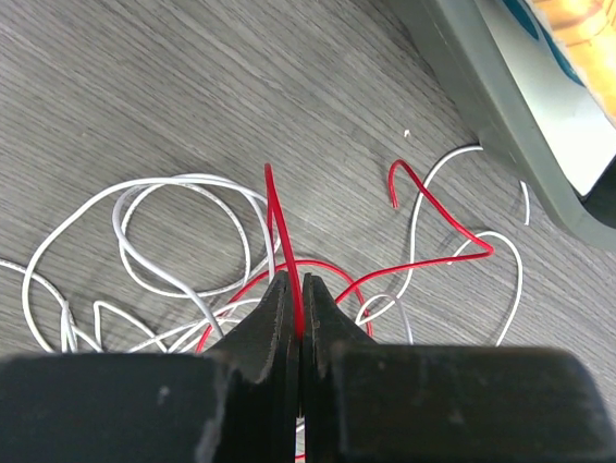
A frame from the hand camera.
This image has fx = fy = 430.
### How far from the camera would you say the point at (x=395, y=290) is? I need it in mm. No need to be exact.
Looks like 209 millimeters.

### What is the depth value of the point at (x=57, y=304)? I need it in mm. No need to be exact.
Around 163 millimeters.

### What's the camera depth reading for the point at (x=47, y=38)? I need it in mm. No need to be exact.
It's roughly 132 millimeters from the lens.

### ok so the point at (x=372, y=314) and the point at (x=581, y=125), which one is further away from the camera in this shot
The point at (x=372, y=314).

### How much distance separates the camera from the point at (x=386, y=307)? I need it in mm. No need to be exact.
210 millimeters or so.

### Guess how far the point at (x=602, y=133) is from the lens. I need it in mm. No need to be exact.
Around 160 millimeters.

### What is the Euclidean distance between the point at (x=602, y=133) and the point at (x=386, y=307)? I need it in mm. No need to be exact.
roughly 116 millimeters

